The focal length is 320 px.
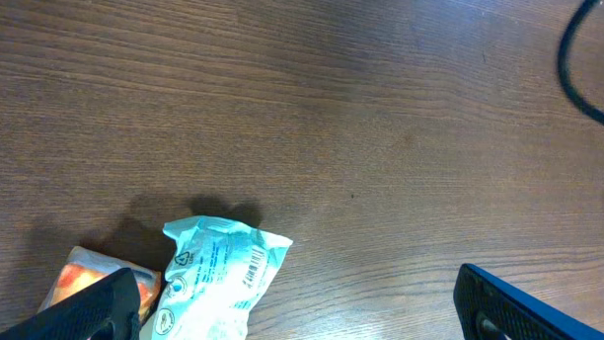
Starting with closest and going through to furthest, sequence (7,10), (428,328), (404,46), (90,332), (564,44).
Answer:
(90,332), (7,10), (404,46), (428,328), (564,44)

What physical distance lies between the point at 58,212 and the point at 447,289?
31.8 centimetres

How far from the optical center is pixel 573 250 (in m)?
0.380

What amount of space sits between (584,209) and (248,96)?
0.422m

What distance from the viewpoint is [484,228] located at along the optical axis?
0.319 m

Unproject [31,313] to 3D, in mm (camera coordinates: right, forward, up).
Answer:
(-155, 180, -82)

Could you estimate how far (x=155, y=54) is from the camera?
0.655 feet

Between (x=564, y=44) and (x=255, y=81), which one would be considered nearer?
(x=255, y=81)

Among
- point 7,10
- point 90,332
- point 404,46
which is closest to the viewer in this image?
point 90,332

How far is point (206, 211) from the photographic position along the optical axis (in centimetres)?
21.6

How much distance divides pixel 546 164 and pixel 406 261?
8.26 inches

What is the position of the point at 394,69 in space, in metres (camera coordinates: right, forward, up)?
(0.077, 0.269, 0.084)

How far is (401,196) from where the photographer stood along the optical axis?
0.278 meters

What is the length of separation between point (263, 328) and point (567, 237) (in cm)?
36.9

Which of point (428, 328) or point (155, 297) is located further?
point (428, 328)

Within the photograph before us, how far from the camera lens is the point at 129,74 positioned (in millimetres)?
194

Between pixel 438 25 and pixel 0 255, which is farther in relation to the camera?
pixel 438 25

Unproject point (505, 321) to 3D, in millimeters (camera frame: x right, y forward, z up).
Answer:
(47, 74, -35)

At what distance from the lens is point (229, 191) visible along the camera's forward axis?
221 millimetres

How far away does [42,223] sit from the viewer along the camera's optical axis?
181 mm

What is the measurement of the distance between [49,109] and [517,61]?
40.2 cm

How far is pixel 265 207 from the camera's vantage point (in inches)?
9.12

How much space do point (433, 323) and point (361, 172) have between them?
0.542 feet
